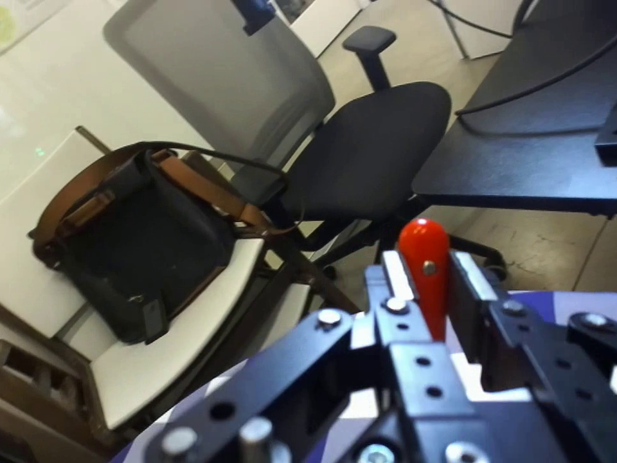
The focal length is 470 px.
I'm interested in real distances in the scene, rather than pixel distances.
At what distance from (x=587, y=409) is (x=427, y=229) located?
8.4cm

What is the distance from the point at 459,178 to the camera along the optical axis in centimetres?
39.8

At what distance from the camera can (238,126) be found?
3.619 feet

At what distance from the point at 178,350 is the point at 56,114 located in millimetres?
618

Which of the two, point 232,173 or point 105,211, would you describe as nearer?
point 105,211

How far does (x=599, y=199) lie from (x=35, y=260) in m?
1.012

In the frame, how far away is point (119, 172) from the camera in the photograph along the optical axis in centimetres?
84.8

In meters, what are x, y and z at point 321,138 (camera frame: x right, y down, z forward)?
(0.036, -0.245, 1.242)

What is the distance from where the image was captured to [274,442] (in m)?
0.084

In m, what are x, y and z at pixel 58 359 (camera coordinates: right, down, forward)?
(-0.528, 0.273, 1.037)

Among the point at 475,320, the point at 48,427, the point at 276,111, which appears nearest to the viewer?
the point at 475,320

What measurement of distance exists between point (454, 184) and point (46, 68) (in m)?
1.021

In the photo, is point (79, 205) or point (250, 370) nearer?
point (250, 370)

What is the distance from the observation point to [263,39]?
1.150 metres

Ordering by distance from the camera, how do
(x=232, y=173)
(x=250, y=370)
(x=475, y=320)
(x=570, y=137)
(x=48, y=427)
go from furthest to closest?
(x=232, y=173) → (x=48, y=427) → (x=570, y=137) → (x=475, y=320) → (x=250, y=370)

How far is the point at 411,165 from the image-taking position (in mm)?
1022

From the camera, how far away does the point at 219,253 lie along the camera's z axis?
2.993ft

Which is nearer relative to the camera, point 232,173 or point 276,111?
point 232,173

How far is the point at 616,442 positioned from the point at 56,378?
1.041 metres

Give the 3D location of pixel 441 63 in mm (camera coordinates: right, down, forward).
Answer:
(509, -645, 1779)

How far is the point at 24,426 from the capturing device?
2.902 feet

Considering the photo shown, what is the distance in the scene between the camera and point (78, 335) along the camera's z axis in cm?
104.7

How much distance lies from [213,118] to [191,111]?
0.171 feet
